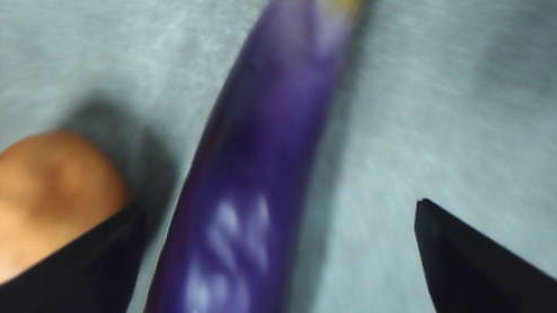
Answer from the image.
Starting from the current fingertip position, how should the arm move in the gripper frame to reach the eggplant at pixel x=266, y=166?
Left 5 millimeters, up 1 millimeter, forward 23 millimeters.
